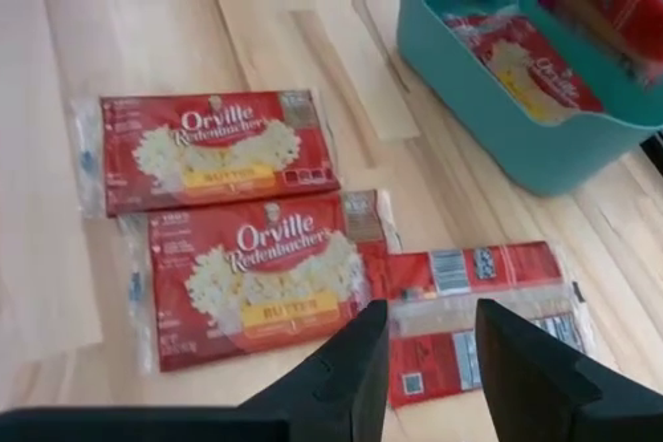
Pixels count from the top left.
Input: In the camera image, which way should you not move to go from the barcode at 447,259 toward the packet at 194,150, left or right?
Output: Right
Input: If the barcode rolls and bumps the packet at 194,150, does the packet at 194,150 get pushed left or right as the camera sees it?
Output: Left
Input: Once the picture is rotated 180 degrees, which would have the larger top-origin y pixel value, the barcode or the packet at 194,150?
Output: The packet
